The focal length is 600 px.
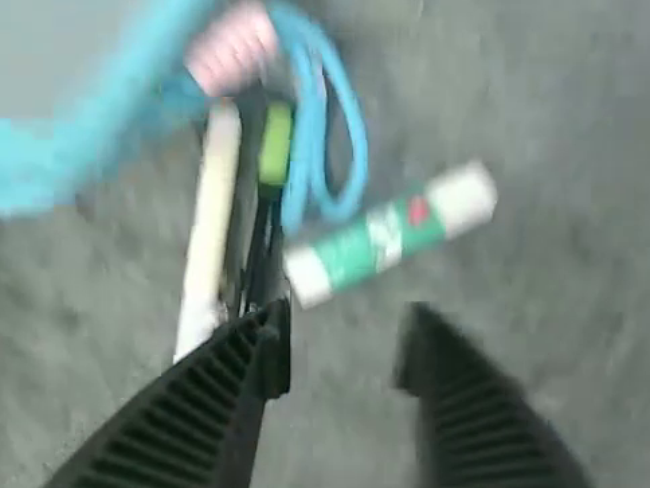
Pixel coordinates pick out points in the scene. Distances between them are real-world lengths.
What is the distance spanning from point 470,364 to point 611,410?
0.589ft

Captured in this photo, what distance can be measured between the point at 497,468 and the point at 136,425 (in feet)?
0.175

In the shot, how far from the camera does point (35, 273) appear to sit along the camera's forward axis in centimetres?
23.7

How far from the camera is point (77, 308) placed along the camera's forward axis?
23.8cm

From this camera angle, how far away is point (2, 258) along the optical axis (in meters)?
0.236

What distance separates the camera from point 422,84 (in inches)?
9.92

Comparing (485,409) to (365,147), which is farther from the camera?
(365,147)

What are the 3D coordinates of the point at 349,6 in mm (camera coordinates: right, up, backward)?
(10, 100, -251)

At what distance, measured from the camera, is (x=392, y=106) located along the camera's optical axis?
0.822 ft

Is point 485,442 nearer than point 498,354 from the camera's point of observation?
Yes

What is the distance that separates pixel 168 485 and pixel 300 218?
0.164 m

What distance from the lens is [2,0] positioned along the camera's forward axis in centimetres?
23.1

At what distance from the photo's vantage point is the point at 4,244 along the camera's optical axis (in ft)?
0.774

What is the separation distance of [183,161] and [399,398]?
0.129 meters

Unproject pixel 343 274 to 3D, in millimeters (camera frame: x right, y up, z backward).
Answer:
(7, -12, -234)

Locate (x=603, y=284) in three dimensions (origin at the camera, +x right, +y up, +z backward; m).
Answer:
(0.119, -0.017, -0.256)

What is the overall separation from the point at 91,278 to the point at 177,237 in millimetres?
36

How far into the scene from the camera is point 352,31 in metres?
0.250

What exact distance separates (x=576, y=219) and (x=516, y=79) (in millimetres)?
65

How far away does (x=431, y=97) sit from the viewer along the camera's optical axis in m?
0.252

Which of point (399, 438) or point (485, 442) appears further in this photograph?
point (399, 438)
